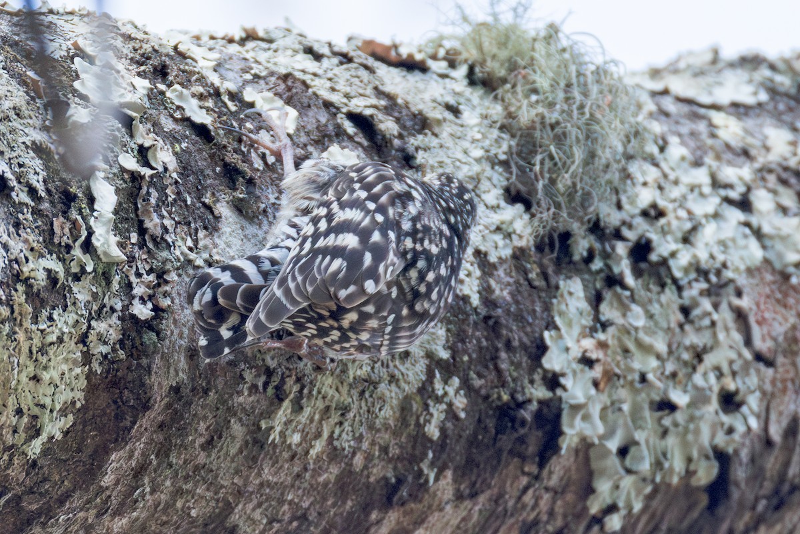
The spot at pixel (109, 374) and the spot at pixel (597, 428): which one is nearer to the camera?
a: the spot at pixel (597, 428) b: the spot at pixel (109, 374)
b
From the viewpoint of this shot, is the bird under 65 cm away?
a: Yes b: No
a
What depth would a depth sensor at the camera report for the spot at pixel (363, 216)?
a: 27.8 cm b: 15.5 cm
a
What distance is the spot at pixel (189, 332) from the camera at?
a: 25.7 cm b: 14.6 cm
a
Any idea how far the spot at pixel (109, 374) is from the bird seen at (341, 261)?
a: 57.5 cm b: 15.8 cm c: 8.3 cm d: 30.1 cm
c
